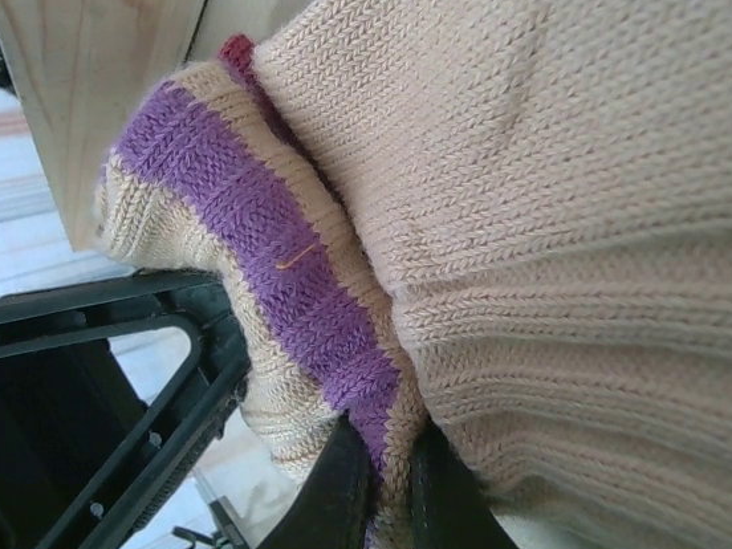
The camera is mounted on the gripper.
closer one (the point at (451, 223), the point at (104, 133))	the point at (451, 223)
the point at (334, 218) depth from viewpoint	8 cm
closer to viewer the point at (43, 44) vs the point at (352, 32)	the point at (352, 32)
camera range to the point at (517, 230)	6 cm
the point at (609, 443) depth	6 cm
